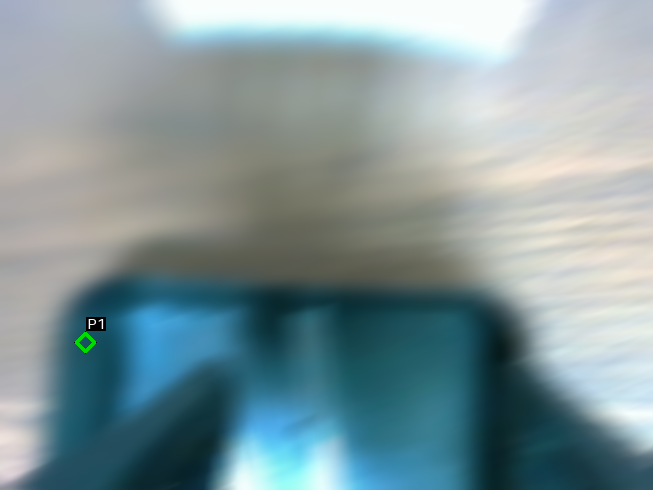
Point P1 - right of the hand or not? no
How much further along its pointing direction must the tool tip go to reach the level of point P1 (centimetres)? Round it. About 6 centimetres, forward only.
